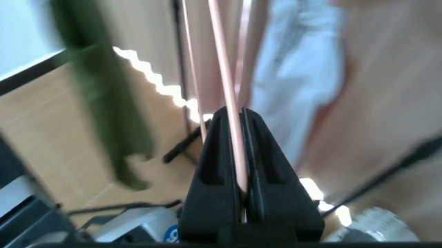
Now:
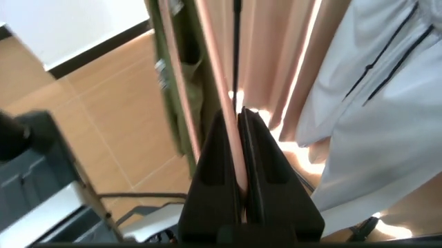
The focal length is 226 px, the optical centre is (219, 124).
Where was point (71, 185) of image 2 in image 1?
[17, 180]
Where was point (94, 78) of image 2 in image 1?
[40, 96]
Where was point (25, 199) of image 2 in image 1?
out of view
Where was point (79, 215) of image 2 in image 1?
[27, 208]
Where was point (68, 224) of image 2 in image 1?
[15, 216]
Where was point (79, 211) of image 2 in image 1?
[27, 203]
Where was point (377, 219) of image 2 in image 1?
[319, 200]
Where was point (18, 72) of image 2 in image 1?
out of view
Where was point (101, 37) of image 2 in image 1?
[46, 54]
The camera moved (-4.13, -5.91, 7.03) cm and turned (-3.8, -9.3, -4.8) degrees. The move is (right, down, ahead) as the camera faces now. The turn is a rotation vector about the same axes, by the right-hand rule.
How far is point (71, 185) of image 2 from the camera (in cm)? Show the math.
Same point in image 1: (17, 180)
Lens distortion: small
With the camera's turn undone = (17, 180) rotated by (3.8, 9.3, 4.8) degrees = (74, 145)
Disparity in y = 145 - 185 = -40 px
Pixels from centre = 145 - 124 = 21 px
Depth = (focal length · move down - pixels from centre · move ahead) / disparity = (226 · (-5.91) - 21 · 7.03) / (-40) = (-1335.66 - 147.63) / (-40) = -1483.29 / (-40) = 37.1 cm
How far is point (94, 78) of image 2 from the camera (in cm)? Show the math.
Same point in image 1: (40, 96)
Lens distortion: small
With the camera's turn undone = (40, 96) rotated by (3.8, 9.3, 4.8) degrees = (95, 72)
Disparity in y = 72 - 78 = -6 px, too small to triangulate
Depth by eye ≈ 154.7 cm
